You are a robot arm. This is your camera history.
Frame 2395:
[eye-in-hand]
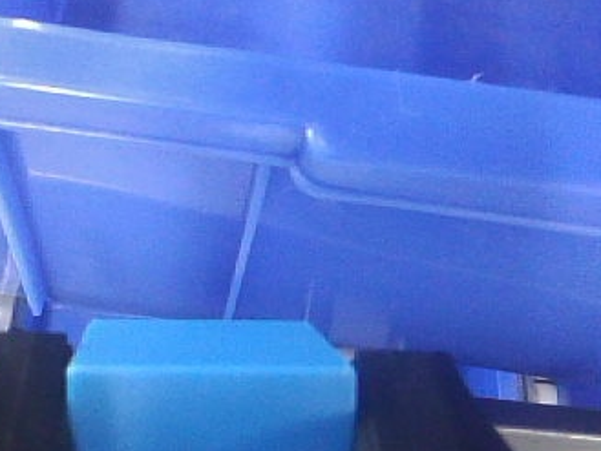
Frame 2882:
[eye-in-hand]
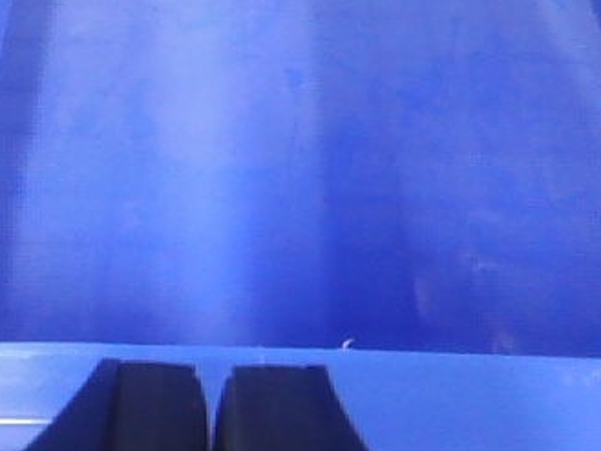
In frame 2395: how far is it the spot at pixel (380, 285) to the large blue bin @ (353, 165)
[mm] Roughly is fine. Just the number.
105
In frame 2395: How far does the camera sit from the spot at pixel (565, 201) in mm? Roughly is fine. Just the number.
184
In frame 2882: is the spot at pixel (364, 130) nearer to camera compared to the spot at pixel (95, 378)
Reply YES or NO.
NO
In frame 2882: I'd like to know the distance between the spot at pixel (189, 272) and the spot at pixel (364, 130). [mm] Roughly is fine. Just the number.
117
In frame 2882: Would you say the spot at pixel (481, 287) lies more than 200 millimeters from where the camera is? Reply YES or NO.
YES
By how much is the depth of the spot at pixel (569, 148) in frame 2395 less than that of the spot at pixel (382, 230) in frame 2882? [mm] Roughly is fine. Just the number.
216
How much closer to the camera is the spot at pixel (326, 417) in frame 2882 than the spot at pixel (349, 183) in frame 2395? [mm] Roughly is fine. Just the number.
75
